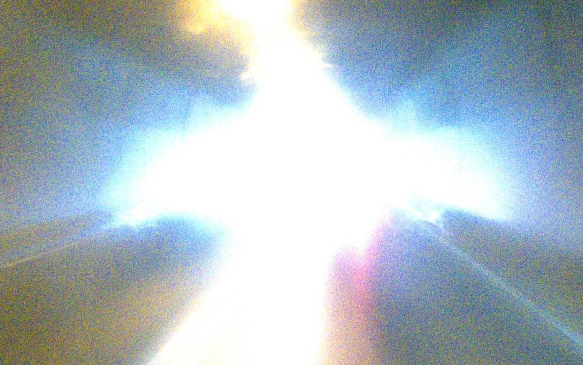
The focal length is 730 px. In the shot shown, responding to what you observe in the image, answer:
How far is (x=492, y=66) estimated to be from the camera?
16974mm

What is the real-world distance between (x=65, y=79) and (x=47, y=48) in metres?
1.69

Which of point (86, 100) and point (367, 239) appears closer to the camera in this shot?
point (86, 100)

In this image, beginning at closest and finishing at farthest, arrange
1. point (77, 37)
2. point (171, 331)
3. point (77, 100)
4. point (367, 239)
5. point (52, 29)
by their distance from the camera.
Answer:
point (171, 331)
point (52, 29)
point (77, 37)
point (77, 100)
point (367, 239)

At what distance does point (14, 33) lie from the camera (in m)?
14.8

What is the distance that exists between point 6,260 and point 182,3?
7.61m

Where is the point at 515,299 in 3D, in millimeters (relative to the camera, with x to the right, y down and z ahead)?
(2622, 1304, 8394)

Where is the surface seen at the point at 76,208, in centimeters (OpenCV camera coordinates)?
(-515, 59, 1806)

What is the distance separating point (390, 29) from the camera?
21201 mm

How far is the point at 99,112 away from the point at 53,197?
13.8ft

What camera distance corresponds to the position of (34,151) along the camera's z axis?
16.3m

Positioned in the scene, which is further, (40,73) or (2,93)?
(40,73)

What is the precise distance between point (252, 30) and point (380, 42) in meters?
3.78

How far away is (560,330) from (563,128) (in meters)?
6.38

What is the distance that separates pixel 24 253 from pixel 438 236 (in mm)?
7926

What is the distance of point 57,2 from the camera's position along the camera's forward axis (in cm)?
1571

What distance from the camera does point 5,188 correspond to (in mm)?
15014

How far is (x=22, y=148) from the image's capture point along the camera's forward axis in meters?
15.9

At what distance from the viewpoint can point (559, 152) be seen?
1224cm

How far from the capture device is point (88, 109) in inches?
779

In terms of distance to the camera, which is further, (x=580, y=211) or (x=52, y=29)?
(x=52, y=29)

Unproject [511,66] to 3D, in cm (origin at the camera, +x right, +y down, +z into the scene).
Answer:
(469, -235, 1515)

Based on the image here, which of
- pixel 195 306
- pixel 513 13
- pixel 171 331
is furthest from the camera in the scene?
pixel 513 13
